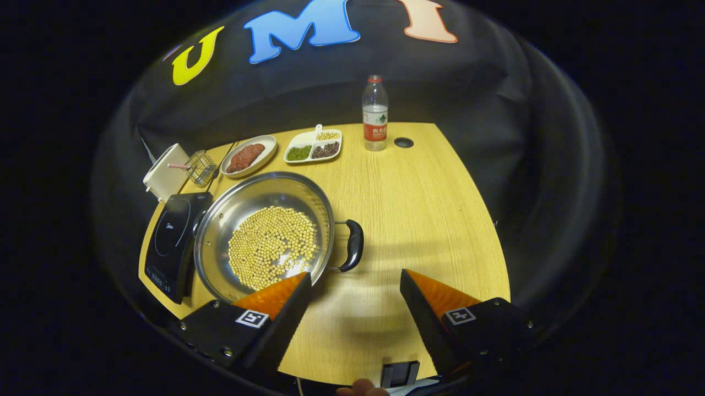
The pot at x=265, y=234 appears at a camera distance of 11 inches.
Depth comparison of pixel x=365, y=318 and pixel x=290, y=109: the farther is pixel x=290, y=109.
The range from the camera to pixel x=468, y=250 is 9 inches.
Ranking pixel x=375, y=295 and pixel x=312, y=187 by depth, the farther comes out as pixel x=312, y=187.
